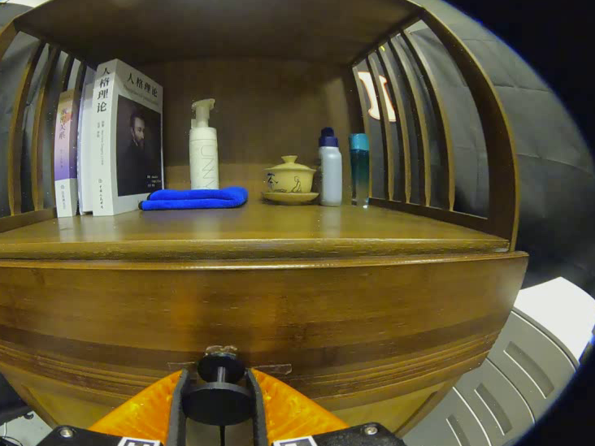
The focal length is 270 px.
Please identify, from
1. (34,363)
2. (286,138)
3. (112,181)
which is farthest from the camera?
(286,138)

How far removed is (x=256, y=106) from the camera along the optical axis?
483 millimetres

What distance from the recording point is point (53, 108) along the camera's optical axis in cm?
24.0

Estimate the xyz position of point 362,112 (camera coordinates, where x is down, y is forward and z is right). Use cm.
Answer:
(-26.4, 50.6, 15.3)

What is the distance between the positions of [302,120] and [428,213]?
32.0cm

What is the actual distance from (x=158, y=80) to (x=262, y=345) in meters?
0.564

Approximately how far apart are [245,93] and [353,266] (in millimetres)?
466

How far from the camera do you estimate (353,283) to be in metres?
0.171

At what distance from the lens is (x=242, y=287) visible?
154 millimetres

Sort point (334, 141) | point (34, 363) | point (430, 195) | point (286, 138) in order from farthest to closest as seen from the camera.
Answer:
point (286, 138) > point (334, 141) > point (430, 195) > point (34, 363)

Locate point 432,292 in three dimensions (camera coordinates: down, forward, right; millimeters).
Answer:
(57, 192, 115)

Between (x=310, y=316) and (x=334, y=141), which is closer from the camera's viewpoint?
(x=310, y=316)

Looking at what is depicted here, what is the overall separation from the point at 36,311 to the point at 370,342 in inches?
10.48

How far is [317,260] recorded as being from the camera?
0.171 metres

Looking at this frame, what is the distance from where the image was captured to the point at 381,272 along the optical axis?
0.176 m

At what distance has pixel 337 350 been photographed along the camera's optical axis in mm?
175

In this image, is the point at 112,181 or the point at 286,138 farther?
the point at 286,138

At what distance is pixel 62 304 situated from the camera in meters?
0.125

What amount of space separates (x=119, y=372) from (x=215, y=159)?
1.165 ft

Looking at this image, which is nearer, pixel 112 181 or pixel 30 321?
pixel 30 321

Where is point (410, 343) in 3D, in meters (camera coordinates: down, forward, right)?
(0.108, 0.193, 0.105)

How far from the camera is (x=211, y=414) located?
9.8cm

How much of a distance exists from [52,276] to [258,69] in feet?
1.811
